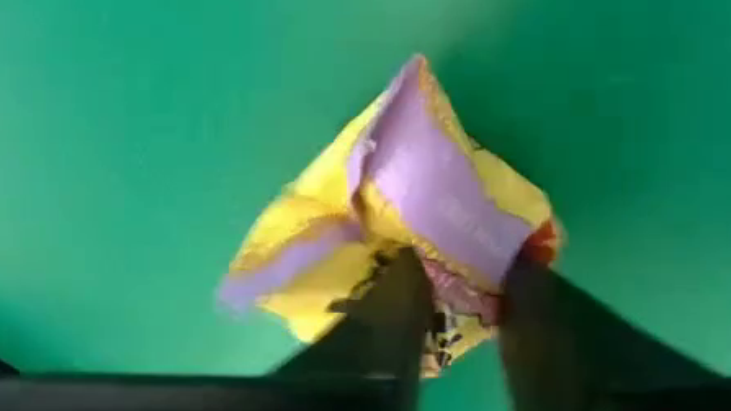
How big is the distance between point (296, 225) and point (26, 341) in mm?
133

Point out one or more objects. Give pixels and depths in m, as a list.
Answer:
- yellow candy [394, 215]: 0.090 m

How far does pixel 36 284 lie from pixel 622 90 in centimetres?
17.6

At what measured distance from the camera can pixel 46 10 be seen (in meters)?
0.132

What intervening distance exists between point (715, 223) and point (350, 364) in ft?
0.291

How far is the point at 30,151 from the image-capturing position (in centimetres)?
15.1

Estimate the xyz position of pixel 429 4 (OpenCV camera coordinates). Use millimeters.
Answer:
(13, -41, 106)

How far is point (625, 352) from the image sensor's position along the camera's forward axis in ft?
0.202

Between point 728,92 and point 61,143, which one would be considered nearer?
point 728,92

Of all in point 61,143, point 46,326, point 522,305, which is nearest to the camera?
point 522,305

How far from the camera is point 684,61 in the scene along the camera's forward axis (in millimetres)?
97

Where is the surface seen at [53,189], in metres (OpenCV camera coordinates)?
(-0.089, -0.005, 0.154)

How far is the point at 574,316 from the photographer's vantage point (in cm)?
7.1

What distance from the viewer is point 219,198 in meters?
0.139

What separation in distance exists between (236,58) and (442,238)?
67 millimetres

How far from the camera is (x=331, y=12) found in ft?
0.369

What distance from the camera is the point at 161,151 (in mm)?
139

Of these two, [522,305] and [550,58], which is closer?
[522,305]
